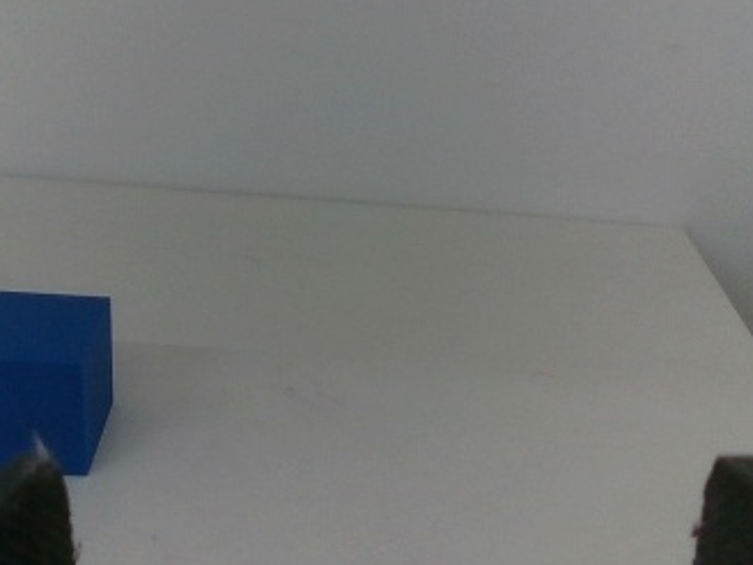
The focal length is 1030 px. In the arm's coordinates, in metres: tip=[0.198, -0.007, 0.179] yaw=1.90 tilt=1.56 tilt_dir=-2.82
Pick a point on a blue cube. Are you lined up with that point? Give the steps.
Blue cube: at (26, 380)
Spot straight below the gripper: below the picture
Error right in the picture ≈ -0.109 m
Error up in the picture ≈ 0.229 m
Picture right, in the arm's axes = (cos(yaw), sin(yaw)) = (cos(1.90), sin(1.90)) = (-0.323, 0.946)
Picture up, in the arm's axes = (-sin(yaw), cos(yaw)) = (-0.946, -0.323)
Move = error right · picture right + error up · picture up = -0.109 · (-0.323, 0.946) + 0.229 · (-0.946, -0.323) = (-0.181, -0.177) m
Target = tip + move = (0.198, -0.007) + (-0.181, -0.177) = (0.017, -0.184) m
Length of the move = √((-0.181)² + (-0.177)²) = 0.253 m
Lined up (within 0.02 m)? 0.253 ≥ 0.02, so no
